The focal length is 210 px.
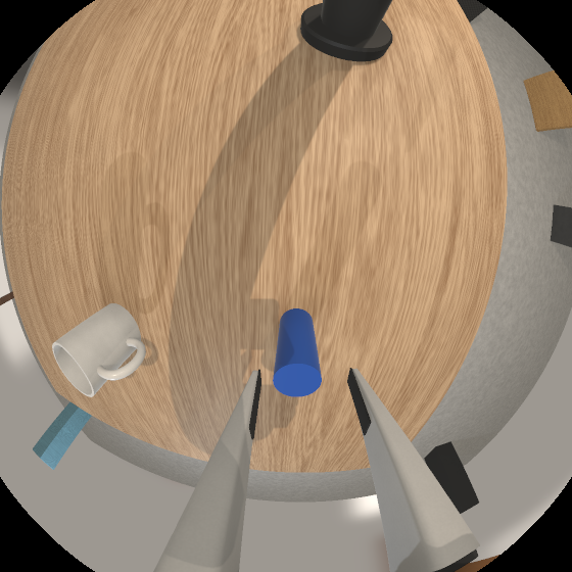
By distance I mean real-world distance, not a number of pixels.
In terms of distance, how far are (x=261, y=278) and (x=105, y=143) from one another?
24.2 cm

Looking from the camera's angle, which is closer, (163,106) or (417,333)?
(163,106)

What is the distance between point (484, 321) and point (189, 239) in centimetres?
194.1

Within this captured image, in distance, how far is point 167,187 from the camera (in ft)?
0.529

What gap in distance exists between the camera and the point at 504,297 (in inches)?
42.55

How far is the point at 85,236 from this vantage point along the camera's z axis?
176 mm

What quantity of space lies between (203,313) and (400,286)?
19.5cm

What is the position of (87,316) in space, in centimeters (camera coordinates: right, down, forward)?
(-29.0, 4.4, 21.5)

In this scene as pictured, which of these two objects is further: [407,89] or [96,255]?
[96,255]

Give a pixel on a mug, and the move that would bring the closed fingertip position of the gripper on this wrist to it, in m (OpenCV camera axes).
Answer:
(100,349), offset (-0.194, 0.013, 0.037)

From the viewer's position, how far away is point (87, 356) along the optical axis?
0.130 metres

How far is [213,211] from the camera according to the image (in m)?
0.169

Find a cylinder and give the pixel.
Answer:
[296,355]

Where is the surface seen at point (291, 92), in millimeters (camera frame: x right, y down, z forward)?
(5, -166, 130)

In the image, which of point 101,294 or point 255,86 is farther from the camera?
point 101,294

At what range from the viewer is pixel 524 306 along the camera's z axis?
3.608 ft

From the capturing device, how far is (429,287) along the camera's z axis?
0.185 m

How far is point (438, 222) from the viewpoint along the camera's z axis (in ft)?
0.533

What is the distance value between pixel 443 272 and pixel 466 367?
6.377 ft
